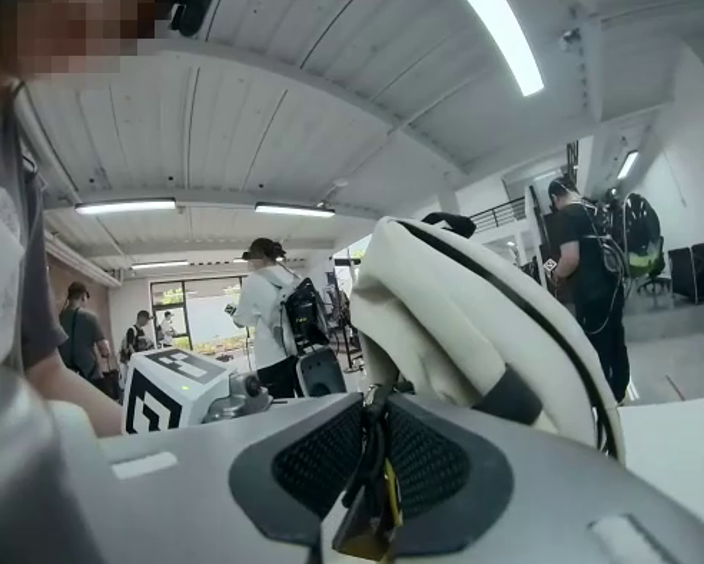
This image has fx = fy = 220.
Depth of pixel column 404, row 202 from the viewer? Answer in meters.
I'd estimate 3.932 m.
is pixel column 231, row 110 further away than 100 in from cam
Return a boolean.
false
